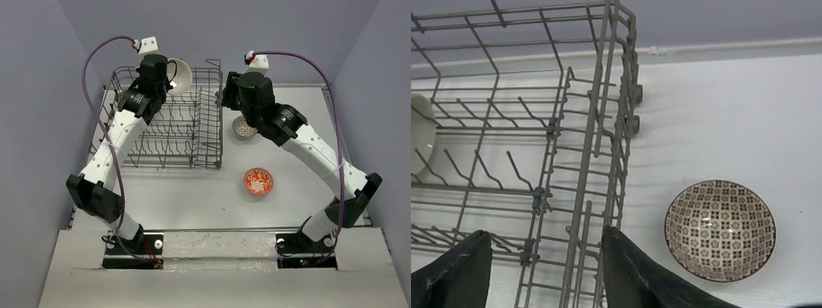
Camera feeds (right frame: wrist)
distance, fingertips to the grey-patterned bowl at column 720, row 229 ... 397 millimeters
